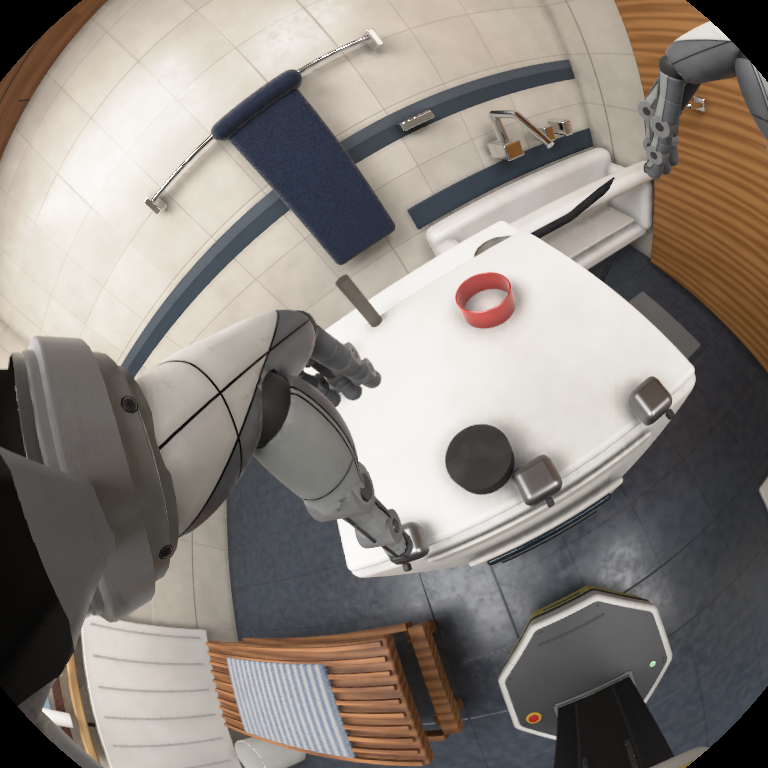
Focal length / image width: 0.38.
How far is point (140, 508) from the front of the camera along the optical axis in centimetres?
3.6

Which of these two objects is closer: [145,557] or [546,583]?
[145,557]

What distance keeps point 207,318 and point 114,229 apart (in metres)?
0.69

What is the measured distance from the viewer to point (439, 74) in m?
0.71

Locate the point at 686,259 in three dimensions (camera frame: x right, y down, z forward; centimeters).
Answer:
(153.5, -63.2, 82.2)

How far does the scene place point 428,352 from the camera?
507mm

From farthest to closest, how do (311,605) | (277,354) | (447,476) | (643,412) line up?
(311,605)
(447,476)
(643,412)
(277,354)

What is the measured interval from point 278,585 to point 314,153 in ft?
6.91

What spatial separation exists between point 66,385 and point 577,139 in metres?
1.96

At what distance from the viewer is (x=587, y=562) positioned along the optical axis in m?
0.76

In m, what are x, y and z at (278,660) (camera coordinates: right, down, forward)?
(-0.380, 0.996, 0.677)

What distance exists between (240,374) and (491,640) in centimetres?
129.5

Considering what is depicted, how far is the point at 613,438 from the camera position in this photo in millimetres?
283

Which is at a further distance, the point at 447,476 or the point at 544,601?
the point at 544,601

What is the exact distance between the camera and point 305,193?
3.027ft

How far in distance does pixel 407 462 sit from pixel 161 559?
397 mm

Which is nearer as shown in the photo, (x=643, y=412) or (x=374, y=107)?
(x=643, y=412)

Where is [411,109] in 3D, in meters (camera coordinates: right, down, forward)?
(0.112, -1.116, 0.824)

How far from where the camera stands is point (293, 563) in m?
1.39

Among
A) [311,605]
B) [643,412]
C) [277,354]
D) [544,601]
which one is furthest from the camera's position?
[311,605]

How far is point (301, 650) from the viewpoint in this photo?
0.67 m

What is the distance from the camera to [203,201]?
892mm

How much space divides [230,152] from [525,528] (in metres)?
1.53
